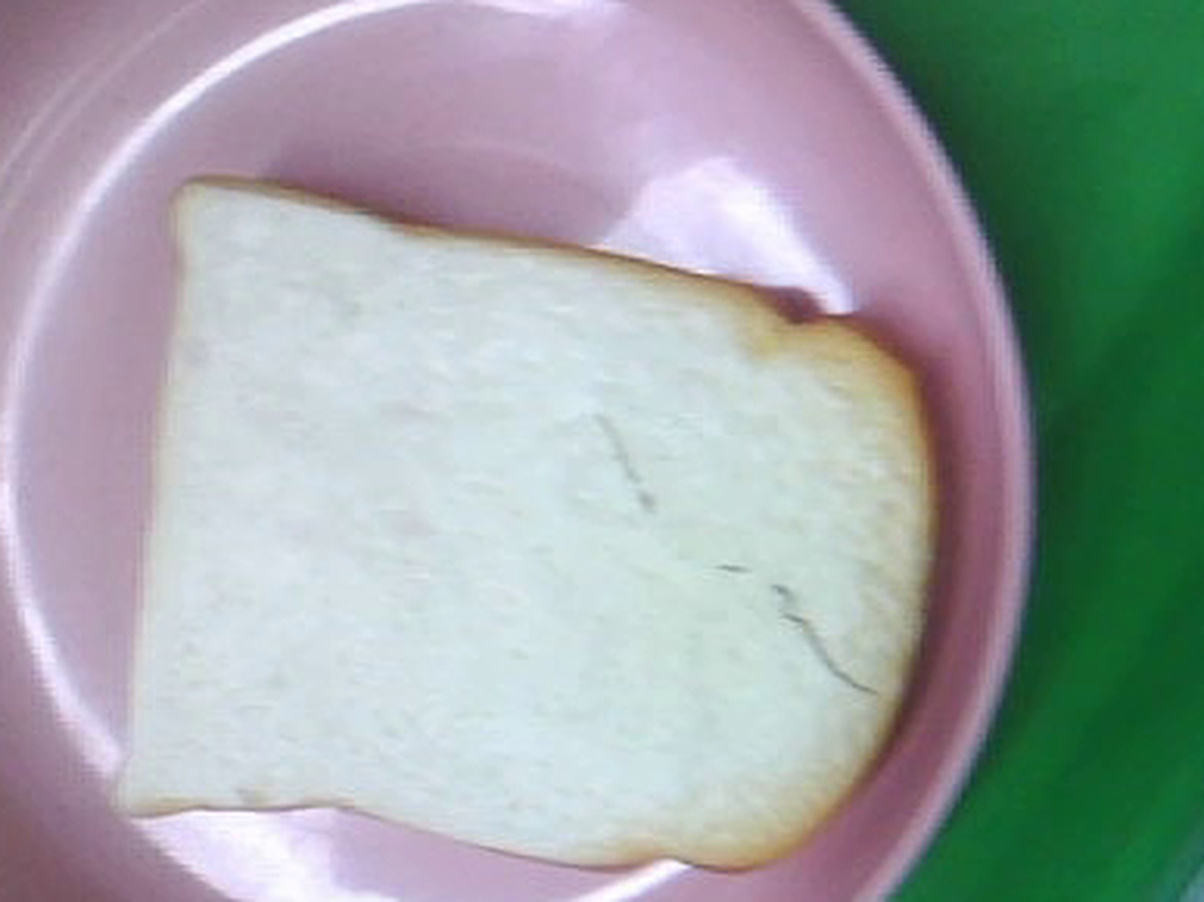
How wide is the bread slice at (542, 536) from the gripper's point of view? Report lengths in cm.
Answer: 12.6cm
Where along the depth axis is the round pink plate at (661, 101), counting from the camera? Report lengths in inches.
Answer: 9.9in
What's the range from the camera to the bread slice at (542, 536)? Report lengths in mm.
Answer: 252mm
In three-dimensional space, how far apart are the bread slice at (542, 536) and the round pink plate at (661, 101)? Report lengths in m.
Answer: 0.073m
